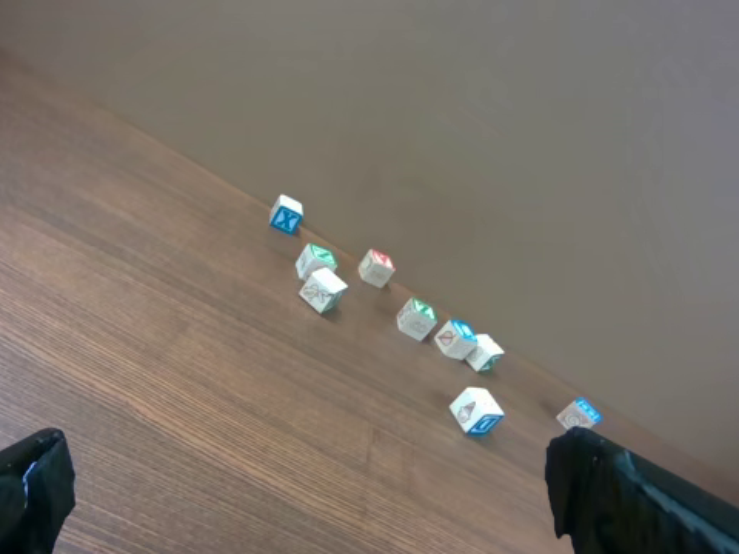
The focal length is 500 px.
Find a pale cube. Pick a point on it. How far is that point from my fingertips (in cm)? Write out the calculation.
Where the fingertips would meet: pixel (313, 454), depth: about 9.5 cm
Pale cube: pixel (322, 291), depth: about 47.6 cm
Ahead = object depth - fingertip depth = 47.6 - 9.5 = 38.1 cm
Right of the fingertips: about 0.5 cm
Down from the fingertips: about -2.1 cm
Distance = sqrt(ahead^2 + right^2 + down^2) = sqrt(38.1^2 + 0.5^2 + (-2.1)^2) = 38.2 cm
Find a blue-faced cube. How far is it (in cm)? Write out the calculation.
Pixel: (476, 410)
Edges: (459, 395), (492, 428)
Span in the image = sqrt((492 - 459)^2 + (428 - 395)^2) = 47 px
Physical span: about 4.1 cm
Distance = focal length * physical span / span in the image = 500 * 4.1 / 47 = 43.6 cm
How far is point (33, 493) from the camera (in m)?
0.083
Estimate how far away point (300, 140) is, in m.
0.589
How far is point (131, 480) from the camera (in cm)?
25.7
